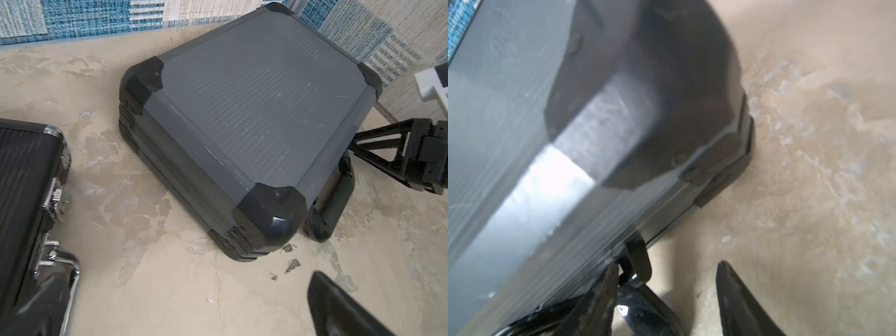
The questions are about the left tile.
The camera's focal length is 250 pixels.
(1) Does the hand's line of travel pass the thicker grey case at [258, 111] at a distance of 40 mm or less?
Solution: no
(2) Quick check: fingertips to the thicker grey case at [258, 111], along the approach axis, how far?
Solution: Roughly 184 mm ahead of the tips.
